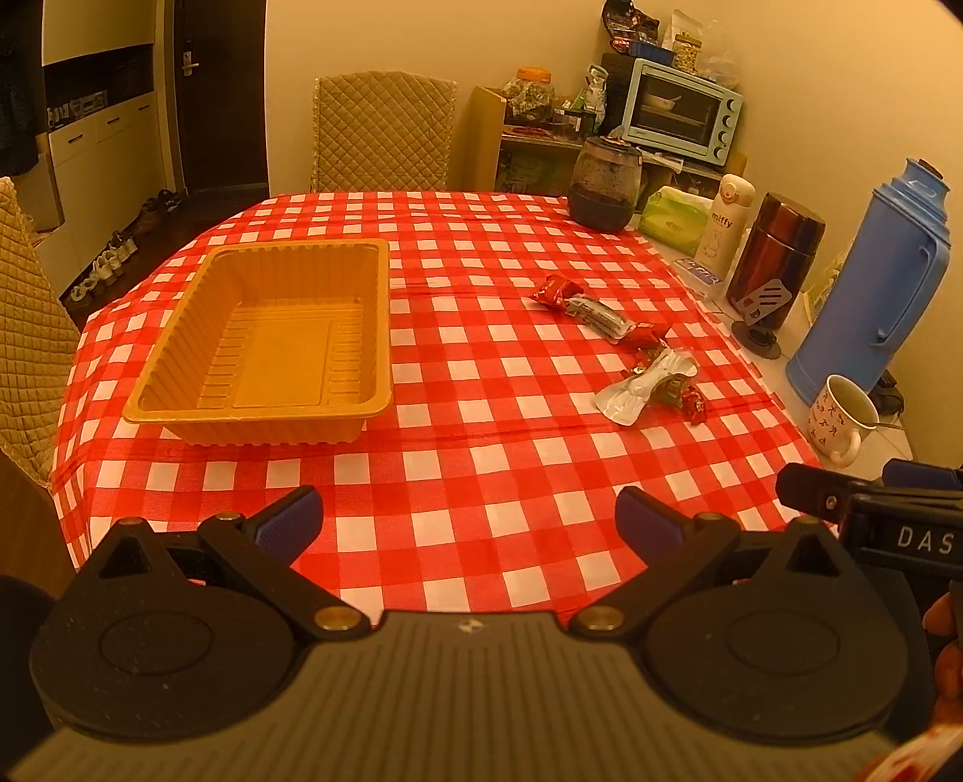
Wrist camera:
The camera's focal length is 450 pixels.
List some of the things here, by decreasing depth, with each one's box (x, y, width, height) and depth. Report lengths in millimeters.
1. shoe: [156, 189, 26, 25]; 2397 mm
2. shoe: [131, 198, 35, 38]; 2223 mm
3. shoe: [93, 253, 23, 33]; 1745 mm
4. glass jar: [503, 67, 52, 58]; 1207 mm
5. plastic jar orange lid: [516, 66, 35, 16]; 1195 mm
6. toaster oven: [622, 59, 121, 106]; 1189 mm
7. quilted chair: [311, 71, 146, 121]; 1186 mm
8. glass jar: [672, 34, 29, 40]; 1042 mm
9. glass jar: [568, 137, 74, 96]; 708 mm
10. white water bottle: [693, 174, 62, 106]; 641 mm
11. wrapped candy: [530, 274, 139, 75]; 525 mm
12. yellow plastic basket: [124, 239, 268, 206]; 437 mm
13. wrapped candy: [651, 374, 56, 51]; 425 mm
14. floral mug: [807, 375, 72, 92]; 359 mm

